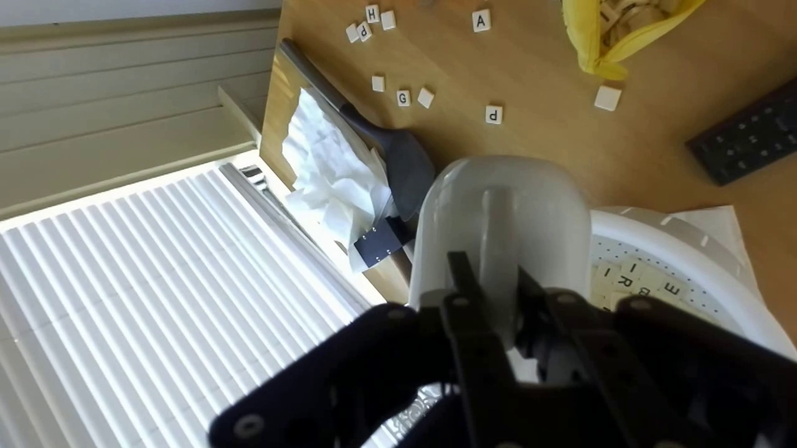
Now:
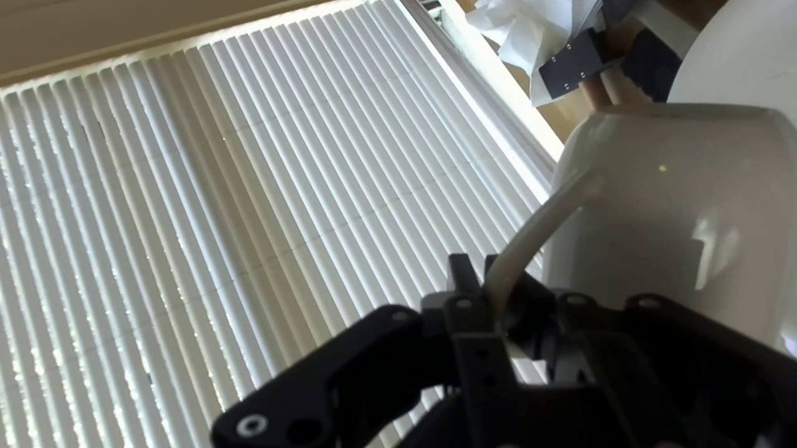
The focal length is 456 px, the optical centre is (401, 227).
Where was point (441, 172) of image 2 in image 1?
[275, 341]
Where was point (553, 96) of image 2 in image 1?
[368, 265]
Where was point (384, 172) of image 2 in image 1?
[214, 350]
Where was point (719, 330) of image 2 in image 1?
on the gripper
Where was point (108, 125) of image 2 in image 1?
out of view
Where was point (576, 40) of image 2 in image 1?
[379, 225]
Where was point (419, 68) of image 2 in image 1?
[246, 238]
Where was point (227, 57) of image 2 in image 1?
[24, 245]
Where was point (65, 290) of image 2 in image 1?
out of view
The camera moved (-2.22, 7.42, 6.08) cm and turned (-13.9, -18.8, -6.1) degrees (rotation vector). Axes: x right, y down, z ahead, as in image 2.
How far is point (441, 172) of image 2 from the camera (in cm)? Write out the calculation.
Same point in image 1: (275, 341)
Lens distortion: small
Corrected for the turn = (275, 341) rotated by (13.9, 18.8, 6.1) degrees = (425, 220)
Disparity in y = 220 - 172 = 48 px
Pixels from centre = 220 - 227 = -7 px
Depth = (focal length × move down - pixels from centre × move ahead) / disparity = (456 × 7.42 - (-7) × 6.08) / 48 = (3383.52 - (-42.56)) / 48 = 3426.08 / 48 = 71.4 cm
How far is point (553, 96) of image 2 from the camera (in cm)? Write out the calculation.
Same point in image 1: (368, 265)
Lens distortion: small
Corrected for the turn = (368, 265) rotated by (13.9, 18.8, 6.1) degrees = (523, 157)
Disparity in y = 157 - 96 = 61 px
Pixels from centre = 157 - 227 = -70 px
Depth = (focal length × move down - pixels from centre × move ahead) / disparity = (456 × 7.42 - (-70) × 6.08) / 61 = (3383.52 - (-425.6)) / 61 = 3809.12 / 61 = 62.4 cm
